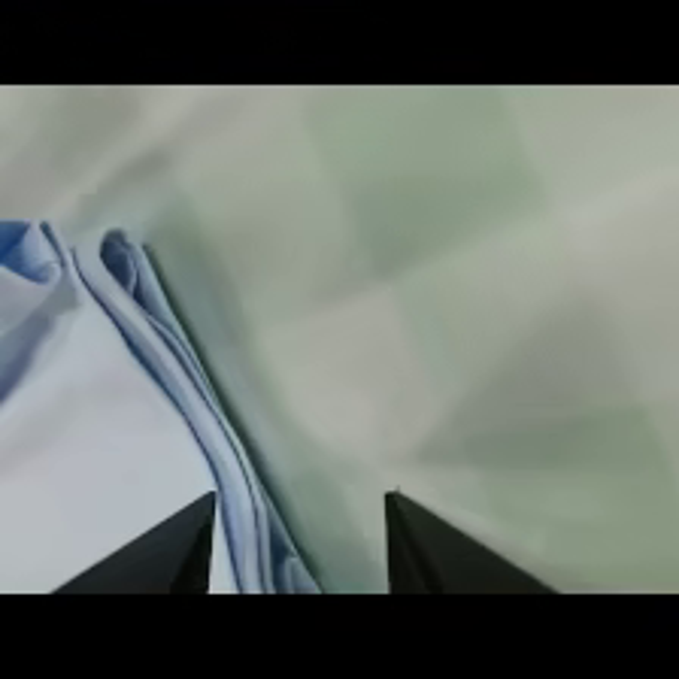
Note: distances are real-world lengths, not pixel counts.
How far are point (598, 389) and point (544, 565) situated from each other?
0.171 feet

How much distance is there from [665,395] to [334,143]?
0.091m

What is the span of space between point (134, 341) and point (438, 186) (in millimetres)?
111

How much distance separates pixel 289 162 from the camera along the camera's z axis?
17.0 centimetres

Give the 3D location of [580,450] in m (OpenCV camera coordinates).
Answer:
(0.066, 0.017, 0.162)

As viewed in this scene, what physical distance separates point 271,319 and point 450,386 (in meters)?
0.054

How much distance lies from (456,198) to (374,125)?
0.025 metres

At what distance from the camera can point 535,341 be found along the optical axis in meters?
0.153

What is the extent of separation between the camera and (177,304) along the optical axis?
21.7cm

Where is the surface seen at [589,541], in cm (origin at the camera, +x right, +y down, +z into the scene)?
(7.2, 4.0, 17.1)

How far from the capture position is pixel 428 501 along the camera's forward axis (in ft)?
0.635

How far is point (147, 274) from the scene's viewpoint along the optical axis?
0.216 m

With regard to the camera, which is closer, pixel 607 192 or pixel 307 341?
pixel 607 192

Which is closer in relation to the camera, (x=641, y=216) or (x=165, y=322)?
(x=641, y=216)

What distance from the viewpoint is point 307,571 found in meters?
0.237

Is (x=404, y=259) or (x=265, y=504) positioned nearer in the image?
(x=404, y=259)

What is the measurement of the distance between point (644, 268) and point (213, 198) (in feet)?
0.357

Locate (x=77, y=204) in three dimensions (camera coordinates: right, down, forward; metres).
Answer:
(-0.069, -0.055, 0.222)

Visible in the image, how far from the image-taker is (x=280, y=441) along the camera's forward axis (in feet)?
0.712

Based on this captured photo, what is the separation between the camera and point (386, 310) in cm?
17.2

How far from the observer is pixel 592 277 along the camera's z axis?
14.2 cm
